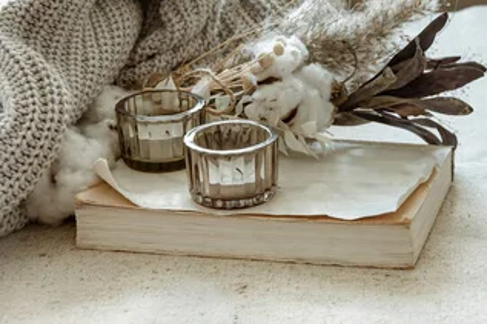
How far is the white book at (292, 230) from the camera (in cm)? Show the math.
Edges: (83, 192), (440, 214)
Actual span ≈ 22.7 cm
Apparent span = √((440 − 83)² + (214 − 192)²) = 358 px
Focal length ≈ 2020 px
Distance from the camera = focal length × actual span ÷ apparent span = 2020 × 22.7 ÷ 358 = 128.1 cm
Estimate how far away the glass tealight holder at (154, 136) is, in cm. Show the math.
Edges: (116, 121), (205, 121)
Actual span ≈ 5.9 cm
Apparent span = 205 − 116 = 89 px
Distance from the camera = focal length × actual span ÷ apparent span = 2020 × 5.9 ÷ 89 = 133.9 cm
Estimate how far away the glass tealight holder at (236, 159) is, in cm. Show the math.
Edges: (185, 163), (277, 163)
Actual span ≈ 5.9 cm
Apparent span = 277 − 185 = 92 px
Distance from the camera = focal length × actual span ÷ apparent span = 2020 × 5.9 ÷ 92 = 129.5 cm
